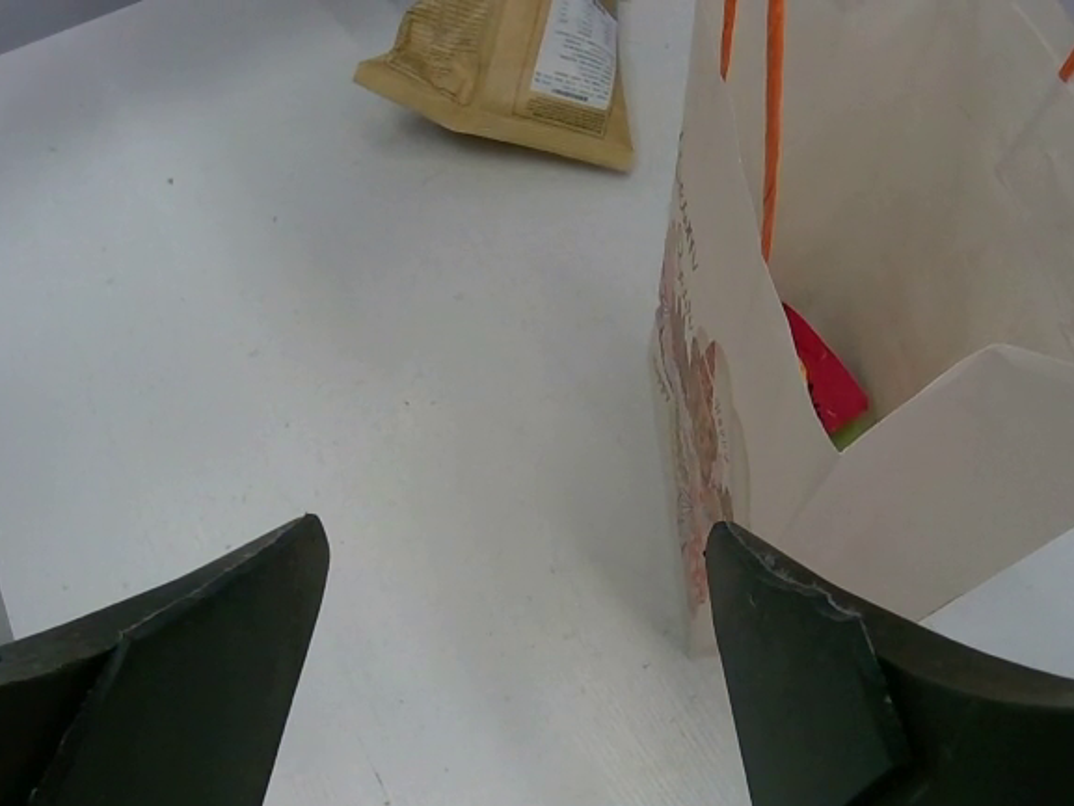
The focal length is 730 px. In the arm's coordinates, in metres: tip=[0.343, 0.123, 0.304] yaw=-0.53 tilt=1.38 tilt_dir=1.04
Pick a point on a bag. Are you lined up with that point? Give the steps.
Bag: at (948, 218)
Going straight down, the gripper lands at: (542, 730)
Offset right in the picture ≈ 0.179 m
Offset up in the picture ≈ 0.184 m
Picture right, in the arm's axes = (cos(yaw), sin(yaw)) = (cos(-0.53), sin(-0.53)) = (0.863, -0.506)
Picture up, in the arm's axes = (-sin(yaw), cos(yaw)) = (0.506, 0.863)
Move = offset right × picture right + offset up × picture up = 0.179 × (0.863, -0.506) + 0.184 × (0.506, 0.863) = (0.248, 0.068) m
Goal = tip + move = (0.343, 0.123) + (0.248, 0.068) = (0.591, 0.191) m
Length of the move = √(0.248² + 0.068²) = 0.257 m
Lined up (within 0.02 m)? 0.257 ≥ 0.02, so no
